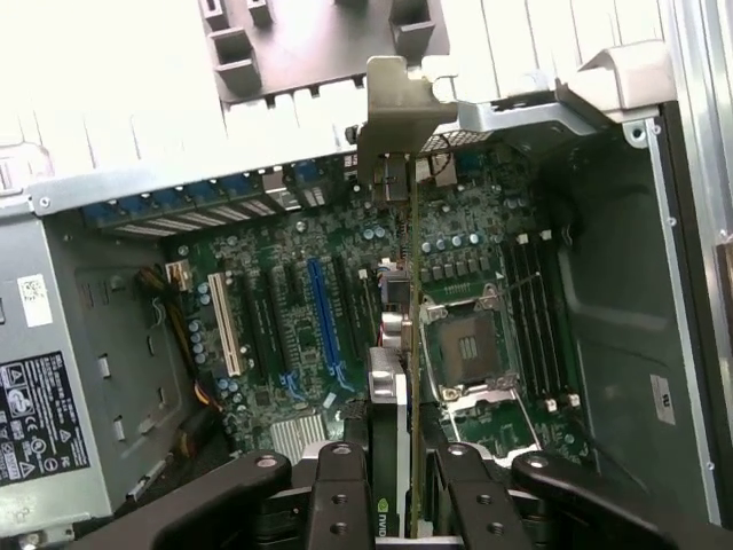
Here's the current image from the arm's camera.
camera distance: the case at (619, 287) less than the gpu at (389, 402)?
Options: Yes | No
No

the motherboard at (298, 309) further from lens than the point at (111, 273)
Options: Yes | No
Yes

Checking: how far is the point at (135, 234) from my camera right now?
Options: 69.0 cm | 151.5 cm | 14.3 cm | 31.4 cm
31.4 cm

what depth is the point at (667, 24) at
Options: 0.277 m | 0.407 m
0.407 m

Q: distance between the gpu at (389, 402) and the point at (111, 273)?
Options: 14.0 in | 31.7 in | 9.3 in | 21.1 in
9.3 in

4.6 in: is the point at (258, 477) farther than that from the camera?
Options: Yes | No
No

